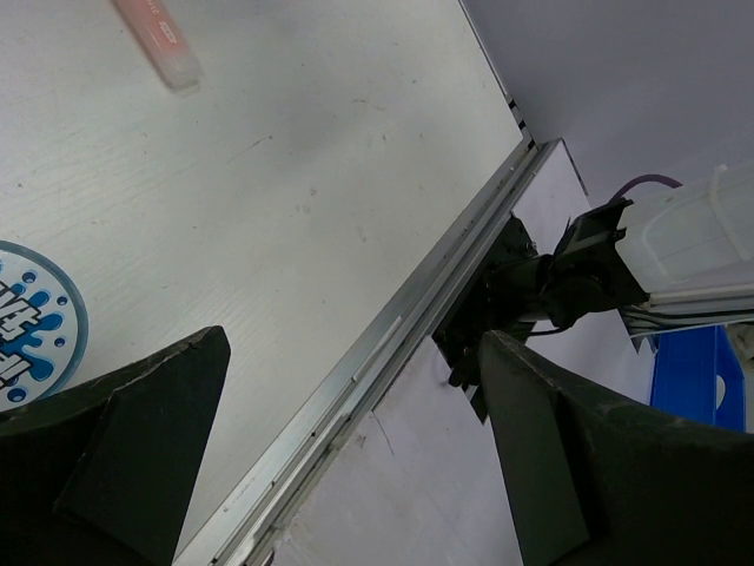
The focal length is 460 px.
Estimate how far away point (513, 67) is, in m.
0.600
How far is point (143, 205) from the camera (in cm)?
26.0
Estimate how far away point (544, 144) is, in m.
0.639
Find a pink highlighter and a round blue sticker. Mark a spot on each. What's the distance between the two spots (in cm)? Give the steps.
Pink highlighter: at (173, 47), depth ≈ 27.7 cm
Round blue sticker: at (43, 313), depth ≈ 16.4 cm
Gap across the image ≈ 15.4 cm
Depth gap = 27.7 - 16.4 = 11.3 cm
Total distance = √(gap across the image² + depth gap²) = √(15.4² + 11.3²) = 19.1 cm
